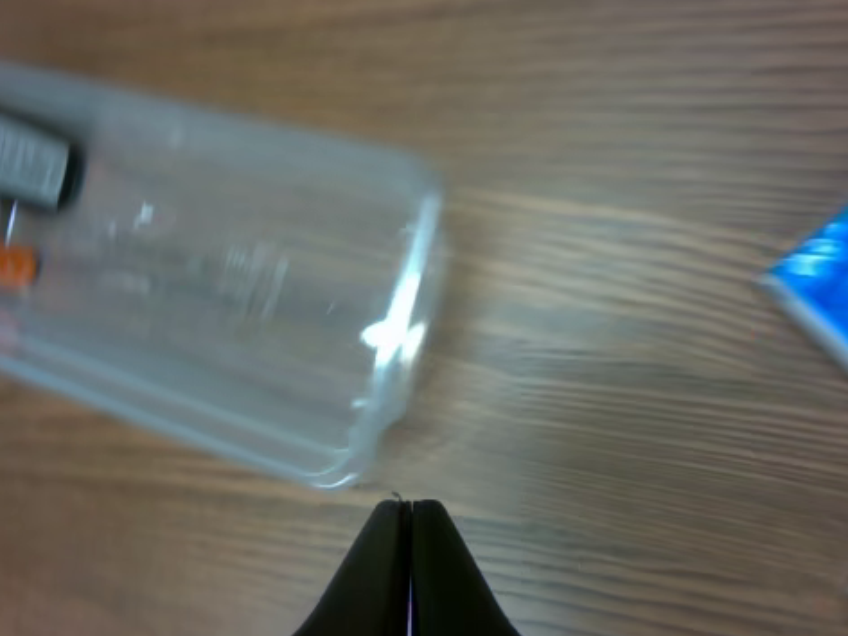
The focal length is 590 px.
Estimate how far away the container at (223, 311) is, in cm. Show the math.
True size ≈ 19.6 cm
Opposite edges: (89, 402), (165, 99)
Size in pixels = √((165 − 89)² + (402 − 99)²) = 312 px
Distance from the camera = focal length × true size / size in pixels = 590 × 19.6 / 312 = 37.1 cm
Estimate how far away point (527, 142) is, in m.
0.303
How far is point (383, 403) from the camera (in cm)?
31.7
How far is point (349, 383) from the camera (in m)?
0.322
